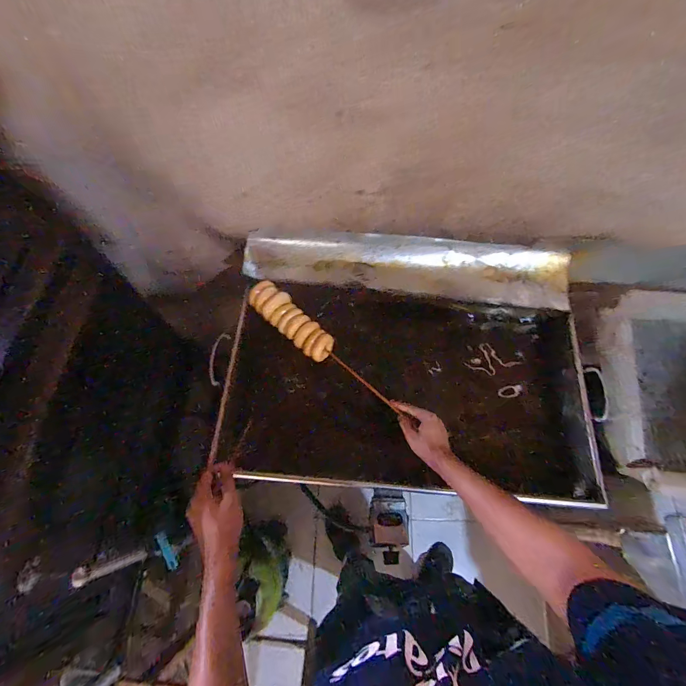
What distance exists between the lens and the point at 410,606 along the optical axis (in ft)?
2.765

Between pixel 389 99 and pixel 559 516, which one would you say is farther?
pixel 559 516

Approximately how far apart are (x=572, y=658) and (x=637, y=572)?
1.136ft

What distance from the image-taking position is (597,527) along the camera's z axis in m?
0.995

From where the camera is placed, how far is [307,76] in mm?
577

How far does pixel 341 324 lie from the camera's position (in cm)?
95.0

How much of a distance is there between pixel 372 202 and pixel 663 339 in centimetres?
88.3

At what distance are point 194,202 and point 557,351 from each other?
94.1cm

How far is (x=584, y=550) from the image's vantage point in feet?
3.387

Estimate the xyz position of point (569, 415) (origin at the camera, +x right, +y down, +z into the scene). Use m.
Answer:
(0.535, 0.171, 0.821)

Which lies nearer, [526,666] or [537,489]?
[526,666]

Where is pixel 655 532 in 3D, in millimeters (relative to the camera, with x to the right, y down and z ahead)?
(765, 463, 849)

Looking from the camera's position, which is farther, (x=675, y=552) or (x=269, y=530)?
(x=269, y=530)

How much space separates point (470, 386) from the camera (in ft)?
3.159

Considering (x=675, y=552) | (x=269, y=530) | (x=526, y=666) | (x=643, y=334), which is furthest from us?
(x=269, y=530)

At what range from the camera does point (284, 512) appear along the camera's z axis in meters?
1.488

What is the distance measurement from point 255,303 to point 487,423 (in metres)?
0.691

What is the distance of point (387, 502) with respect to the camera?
920 mm

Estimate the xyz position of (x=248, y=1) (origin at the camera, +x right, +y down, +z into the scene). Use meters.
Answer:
(-0.138, -0.501, 0.508)

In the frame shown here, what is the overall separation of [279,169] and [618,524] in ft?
4.093

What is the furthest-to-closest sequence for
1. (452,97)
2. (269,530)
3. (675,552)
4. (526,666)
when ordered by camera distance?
(269,530)
(675,552)
(526,666)
(452,97)

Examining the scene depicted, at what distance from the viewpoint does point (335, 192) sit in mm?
767

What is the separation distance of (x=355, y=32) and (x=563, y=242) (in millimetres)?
640
